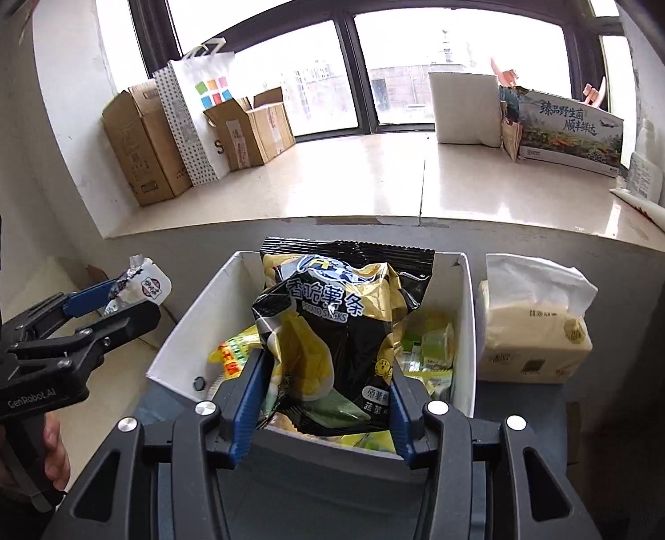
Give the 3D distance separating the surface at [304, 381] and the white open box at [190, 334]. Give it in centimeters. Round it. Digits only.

26

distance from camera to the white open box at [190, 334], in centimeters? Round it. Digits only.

30

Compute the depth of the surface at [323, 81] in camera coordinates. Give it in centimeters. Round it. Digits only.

74

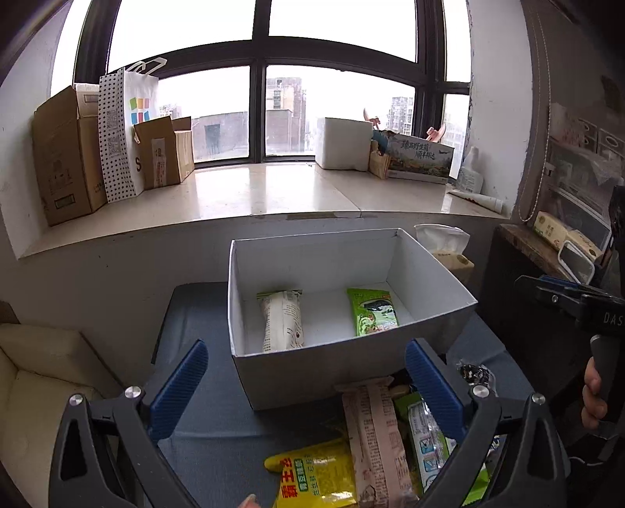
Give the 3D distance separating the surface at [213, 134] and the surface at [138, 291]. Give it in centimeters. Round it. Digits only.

67

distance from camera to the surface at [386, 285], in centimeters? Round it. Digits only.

46

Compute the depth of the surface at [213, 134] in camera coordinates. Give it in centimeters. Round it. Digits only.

77

